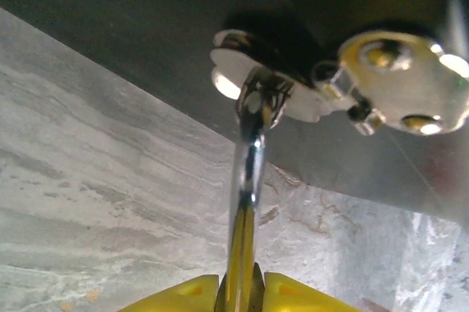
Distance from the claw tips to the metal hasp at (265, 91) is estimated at 6 cm.
